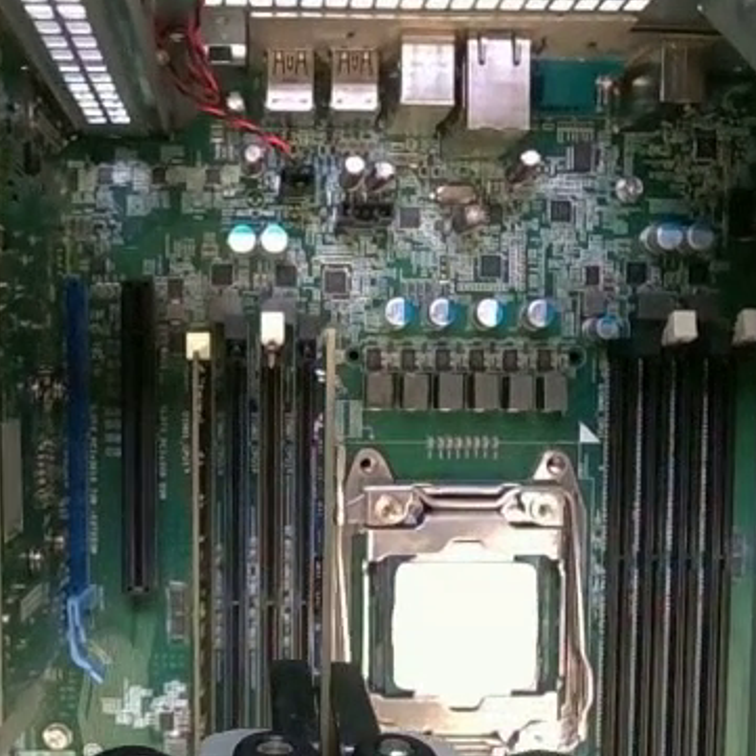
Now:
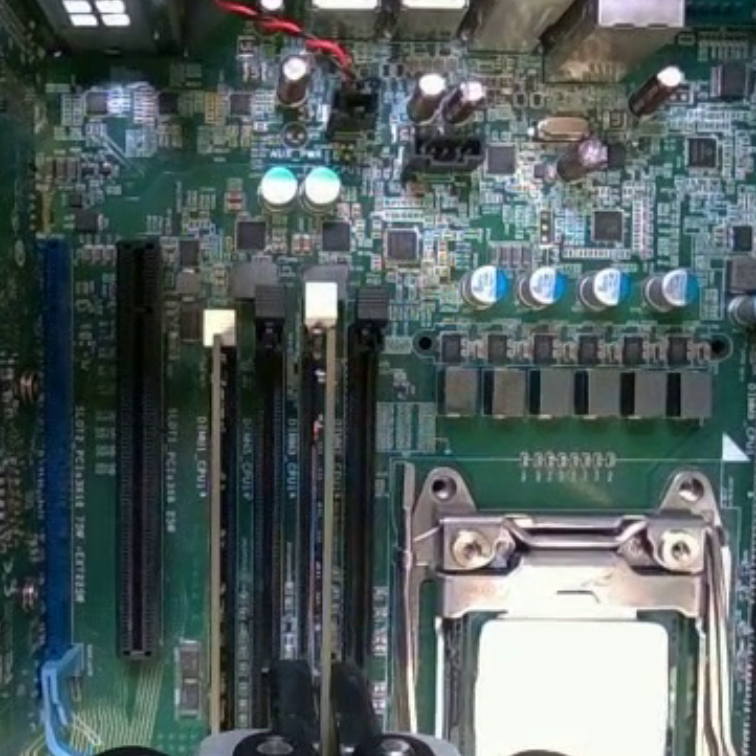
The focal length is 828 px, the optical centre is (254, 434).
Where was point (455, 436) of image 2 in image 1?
[377, 425]
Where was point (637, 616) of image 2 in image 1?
[514, 559]
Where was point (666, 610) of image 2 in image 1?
[536, 554]
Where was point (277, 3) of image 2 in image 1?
[239, 105]
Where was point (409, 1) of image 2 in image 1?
[335, 104]
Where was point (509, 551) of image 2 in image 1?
[418, 511]
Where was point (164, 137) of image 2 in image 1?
[156, 200]
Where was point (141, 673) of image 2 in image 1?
[141, 608]
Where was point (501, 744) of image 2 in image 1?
[413, 656]
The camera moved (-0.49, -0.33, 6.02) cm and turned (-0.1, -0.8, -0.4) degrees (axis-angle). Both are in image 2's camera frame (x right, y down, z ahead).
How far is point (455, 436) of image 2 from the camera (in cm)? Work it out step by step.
Same point in image 1: (377, 425)
Lens distortion: small
Corrected for the turn = (377, 425) rotated by (0.1, 0.8, 0.4) degrees = (389, 424)
Parallax in x = 389 - 455 = -66 px
Pixels from centre = 389 - 254 = 135 px
Depth = (focal length × move right - pixels from centre × move ahead) / parallax = (828 × (-0.49) - 135 × 6.02) / (-66) = (-405.72 - 812.7) / (-66) = -1218.42 / (-66) = 18.5 cm
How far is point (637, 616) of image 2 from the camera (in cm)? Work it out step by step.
Same point in image 1: (514, 559)
Lens distortion: small
Corrected for the turn = (514, 559) rotated by (0.1, 0.8, 0.4) degrees = (526, 560)
Parallax in x = 526 - 637 = -111 px
Pixels from centre = 526 - 254 = 272 px
Depth = (focal length × move right - pixels from centre × move ahead) / parallax = (828 × (-0.49) - 272 × 6.02) / (-111) = (-405.72 - 1637.44) / (-111) = -2043.16 / (-111) = 18.4 cm
